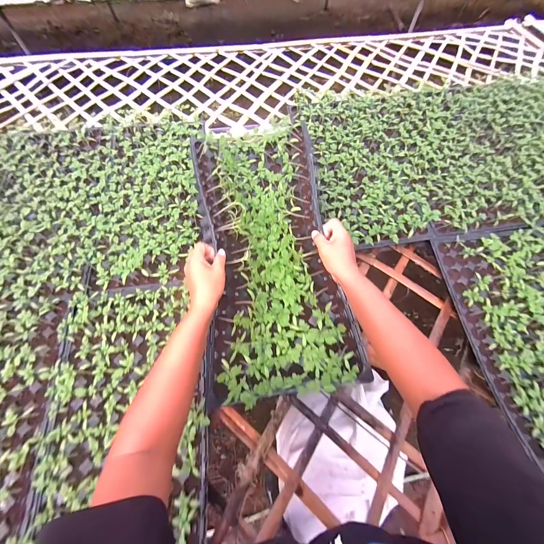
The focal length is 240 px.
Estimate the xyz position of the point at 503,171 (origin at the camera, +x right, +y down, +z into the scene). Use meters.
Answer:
(0.648, -0.281, 0.681)

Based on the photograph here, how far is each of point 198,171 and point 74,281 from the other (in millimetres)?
360

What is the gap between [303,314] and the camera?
1.552ft

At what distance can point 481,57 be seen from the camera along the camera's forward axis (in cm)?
110.7

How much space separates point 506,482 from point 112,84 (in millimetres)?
1516

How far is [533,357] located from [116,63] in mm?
1748

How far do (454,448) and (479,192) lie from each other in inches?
26.23

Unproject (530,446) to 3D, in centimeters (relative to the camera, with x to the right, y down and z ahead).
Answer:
(47.5, 32.1, 44.7)

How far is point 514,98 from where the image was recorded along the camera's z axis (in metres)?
0.795

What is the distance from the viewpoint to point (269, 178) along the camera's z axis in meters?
0.522

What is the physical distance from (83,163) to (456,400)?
958 millimetres

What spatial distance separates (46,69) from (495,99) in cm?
175.7

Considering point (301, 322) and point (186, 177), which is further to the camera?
point (186, 177)

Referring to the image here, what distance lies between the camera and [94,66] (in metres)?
1.063

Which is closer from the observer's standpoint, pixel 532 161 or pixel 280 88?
pixel 532 161

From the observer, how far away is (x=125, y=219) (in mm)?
598

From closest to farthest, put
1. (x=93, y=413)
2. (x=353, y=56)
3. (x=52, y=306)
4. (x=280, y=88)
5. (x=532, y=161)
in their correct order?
(x=93, y=413), (x=52, y=306), (x=532, y=161), (x=280, y=88), (x=353, y=56)

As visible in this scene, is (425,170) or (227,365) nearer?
(227,365)

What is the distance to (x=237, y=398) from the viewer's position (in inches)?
14.50

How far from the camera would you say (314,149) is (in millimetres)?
732

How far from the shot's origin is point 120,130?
73.3 centimetres

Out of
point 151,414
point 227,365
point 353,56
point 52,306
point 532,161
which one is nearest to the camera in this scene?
point 151,414

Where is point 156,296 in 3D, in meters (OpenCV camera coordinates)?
(-0.248, 0.052, 0.521)
